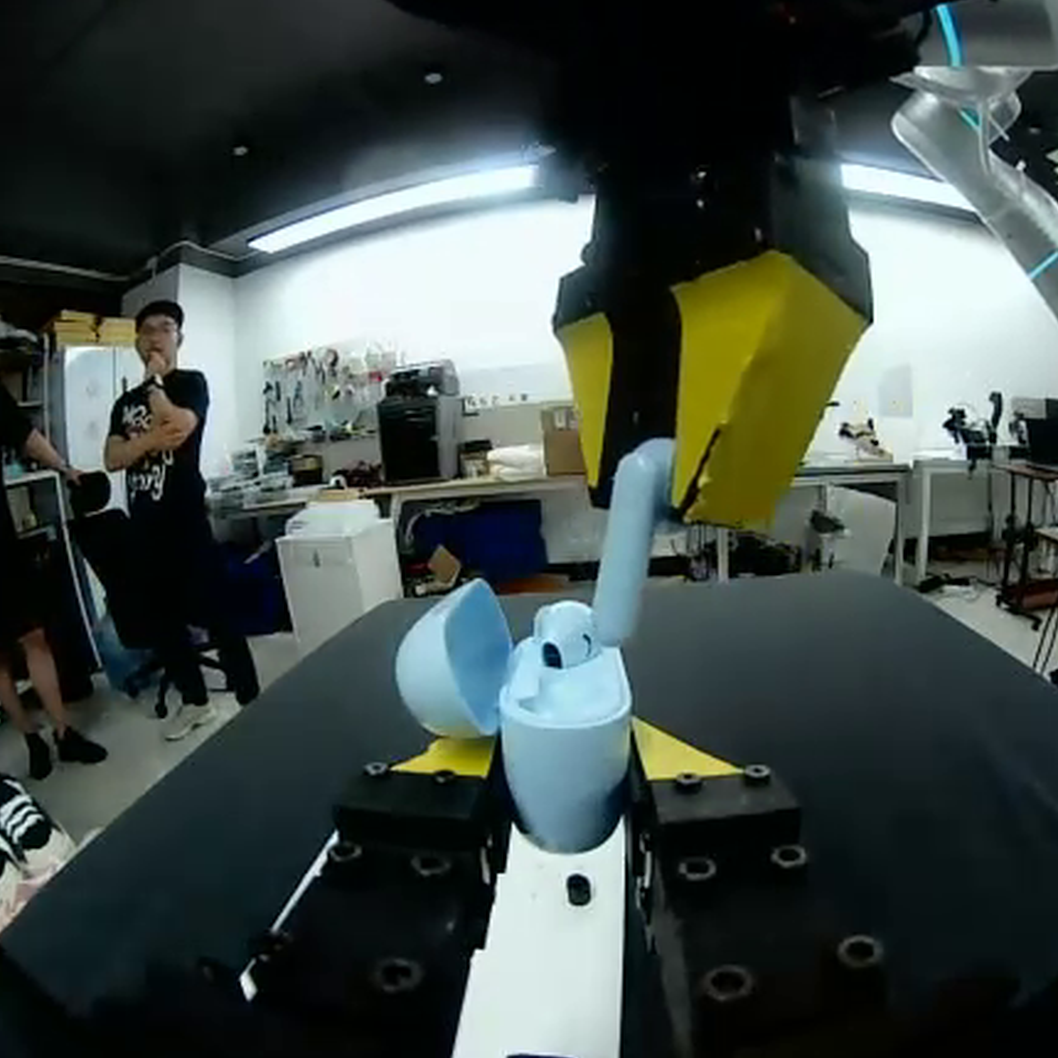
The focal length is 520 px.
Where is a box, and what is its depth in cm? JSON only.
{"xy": [557, 419], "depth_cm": 241.5}
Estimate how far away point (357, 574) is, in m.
2.027
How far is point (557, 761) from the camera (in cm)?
8.0
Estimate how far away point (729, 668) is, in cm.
42.5
